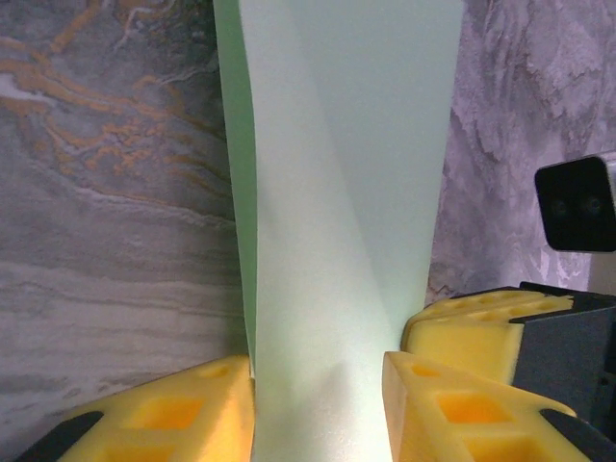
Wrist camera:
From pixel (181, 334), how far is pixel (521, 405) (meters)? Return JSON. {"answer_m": 0.069}
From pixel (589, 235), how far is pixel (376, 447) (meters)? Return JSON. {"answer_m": 0.128}
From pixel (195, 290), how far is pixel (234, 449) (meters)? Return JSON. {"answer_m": 0.034}
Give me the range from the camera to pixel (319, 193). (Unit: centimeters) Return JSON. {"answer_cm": 10.7}
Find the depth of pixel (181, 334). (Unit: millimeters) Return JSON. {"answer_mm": 85}
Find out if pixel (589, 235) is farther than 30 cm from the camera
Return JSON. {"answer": false}
